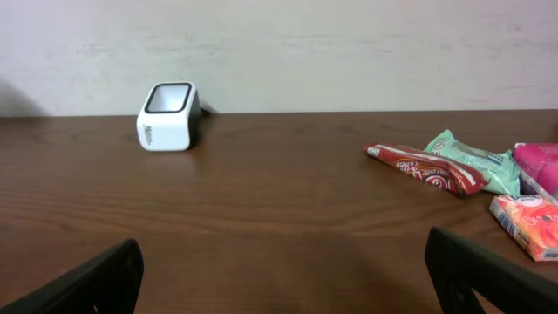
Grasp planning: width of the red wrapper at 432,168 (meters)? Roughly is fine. 0.04
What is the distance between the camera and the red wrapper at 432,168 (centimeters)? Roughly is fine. 37
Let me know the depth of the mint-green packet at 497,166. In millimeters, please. 354
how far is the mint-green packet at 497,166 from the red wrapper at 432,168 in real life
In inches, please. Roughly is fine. 3
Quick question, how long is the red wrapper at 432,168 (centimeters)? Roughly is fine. 15
